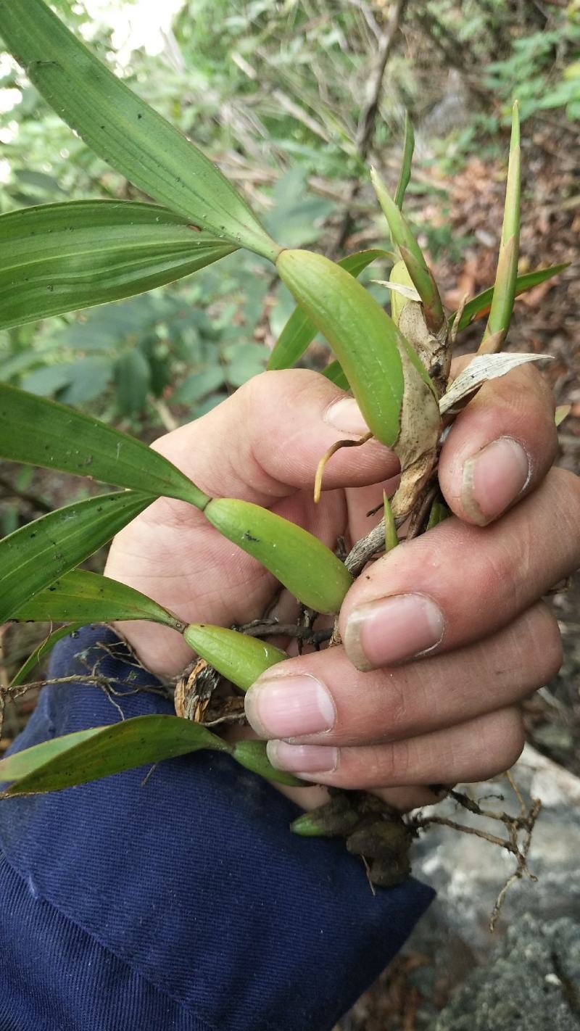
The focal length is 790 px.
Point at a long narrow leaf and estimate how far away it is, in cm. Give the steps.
Position in the image: (506, 251)
Endpoints: (494, 352), (516, 100)
Apparent size = √((516 − 494)² + (352 − 100)²) = 253 px
Actual size ≈ 4.3 cm
Distance = focal length × actual size / apparent size = 790 × 4.3 / 253 = 13.4 cm
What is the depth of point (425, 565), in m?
0.149
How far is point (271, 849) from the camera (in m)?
0.187
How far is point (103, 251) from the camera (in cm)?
12.5
